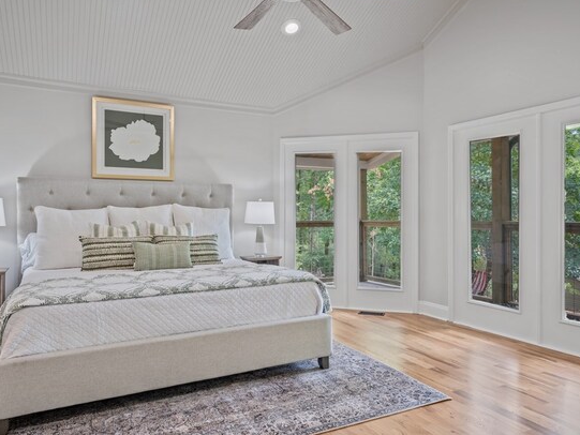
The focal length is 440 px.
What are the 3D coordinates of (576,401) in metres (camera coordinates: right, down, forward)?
(1.69, 1.08, 2.52)

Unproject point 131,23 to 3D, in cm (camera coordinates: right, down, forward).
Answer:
(-133, -164, 374)

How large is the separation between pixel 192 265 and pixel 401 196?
2.55 metres

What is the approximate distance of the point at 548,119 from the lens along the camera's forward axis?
3.60 metres

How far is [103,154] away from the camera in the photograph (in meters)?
4.57

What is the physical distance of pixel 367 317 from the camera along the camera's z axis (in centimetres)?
471

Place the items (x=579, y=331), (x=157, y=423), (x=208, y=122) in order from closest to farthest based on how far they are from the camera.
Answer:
(x=157, y=423) < (x=579, y=331) < (x=208, y=122)

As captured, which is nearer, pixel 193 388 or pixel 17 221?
pixel 193 388

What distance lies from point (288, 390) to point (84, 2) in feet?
10.7

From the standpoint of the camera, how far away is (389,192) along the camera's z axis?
16.6 ft

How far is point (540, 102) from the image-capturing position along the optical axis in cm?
366

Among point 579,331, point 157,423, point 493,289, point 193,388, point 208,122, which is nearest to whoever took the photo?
point 157,423

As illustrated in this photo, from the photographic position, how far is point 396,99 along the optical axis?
4967 millimetres

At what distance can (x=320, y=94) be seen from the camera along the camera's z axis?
5.23 metres

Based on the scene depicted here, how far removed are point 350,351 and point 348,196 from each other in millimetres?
2140

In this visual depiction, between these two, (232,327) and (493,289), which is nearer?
(232,327)

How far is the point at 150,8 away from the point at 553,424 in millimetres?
3985

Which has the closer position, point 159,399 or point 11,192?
point 159,399

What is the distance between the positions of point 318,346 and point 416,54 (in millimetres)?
3481

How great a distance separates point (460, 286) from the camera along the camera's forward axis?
443cm

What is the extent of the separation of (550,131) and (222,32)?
2.98 meters

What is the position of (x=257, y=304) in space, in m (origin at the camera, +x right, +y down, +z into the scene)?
(-0.21, 0.58, 2.91)

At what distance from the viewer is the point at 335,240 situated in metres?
5.22
